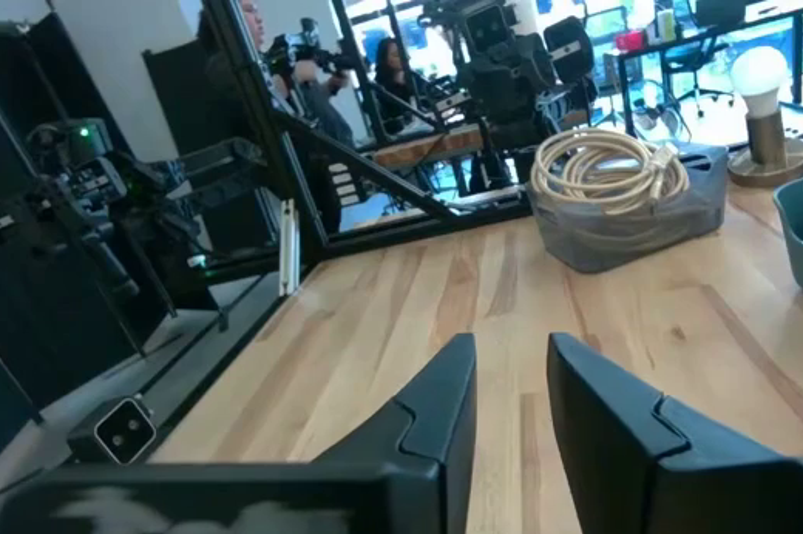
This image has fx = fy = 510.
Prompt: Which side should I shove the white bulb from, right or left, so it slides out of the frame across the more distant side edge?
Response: right

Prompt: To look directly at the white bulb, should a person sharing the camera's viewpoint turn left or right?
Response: right

